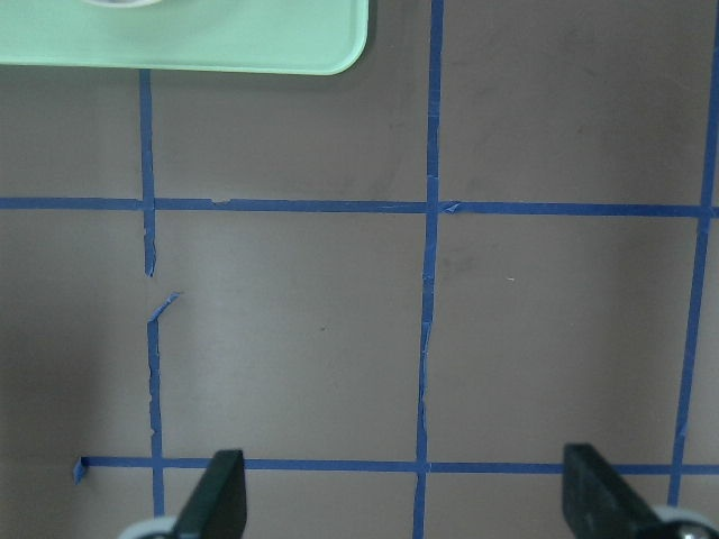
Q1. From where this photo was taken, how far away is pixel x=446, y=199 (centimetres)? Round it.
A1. About 45 cm.

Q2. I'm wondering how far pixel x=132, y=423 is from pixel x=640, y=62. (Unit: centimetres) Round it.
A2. ~54 cm

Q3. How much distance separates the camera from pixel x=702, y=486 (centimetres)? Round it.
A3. Looks like 48 cm.

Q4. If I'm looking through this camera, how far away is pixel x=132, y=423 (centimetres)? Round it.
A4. I'd estimate 47 cm.

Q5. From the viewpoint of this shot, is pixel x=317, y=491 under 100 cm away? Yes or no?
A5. Yes.

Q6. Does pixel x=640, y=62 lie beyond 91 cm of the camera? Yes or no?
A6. No.

